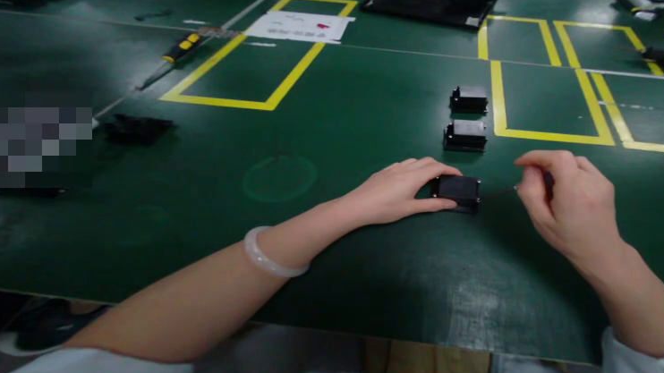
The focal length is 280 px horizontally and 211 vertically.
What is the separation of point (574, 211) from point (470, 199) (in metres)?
0.14

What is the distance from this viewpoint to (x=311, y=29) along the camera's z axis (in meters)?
0.64

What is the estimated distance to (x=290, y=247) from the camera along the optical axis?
28.7cm

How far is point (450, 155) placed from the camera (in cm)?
37.8

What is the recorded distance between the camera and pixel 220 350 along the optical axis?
1.308 feet

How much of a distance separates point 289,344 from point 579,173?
0.38 m

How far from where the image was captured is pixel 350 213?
0.953ft

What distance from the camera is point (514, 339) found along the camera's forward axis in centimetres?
25.1

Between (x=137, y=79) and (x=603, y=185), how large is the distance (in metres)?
0.73

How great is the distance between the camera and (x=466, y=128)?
0.35 m

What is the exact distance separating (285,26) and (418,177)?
2.092 ft

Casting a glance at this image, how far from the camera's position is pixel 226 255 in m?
0.29

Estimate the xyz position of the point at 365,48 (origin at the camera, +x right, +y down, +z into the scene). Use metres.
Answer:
(0.063, -0.384, 0.556)

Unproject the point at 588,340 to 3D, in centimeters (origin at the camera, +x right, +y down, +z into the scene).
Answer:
(23.2, 19.2, 23.6)

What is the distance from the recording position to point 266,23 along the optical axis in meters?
0.68

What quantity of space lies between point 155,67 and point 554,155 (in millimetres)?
710

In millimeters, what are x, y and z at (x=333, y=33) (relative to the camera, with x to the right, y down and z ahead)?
(-4, -458, 613)

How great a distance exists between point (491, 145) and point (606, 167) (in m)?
0.17
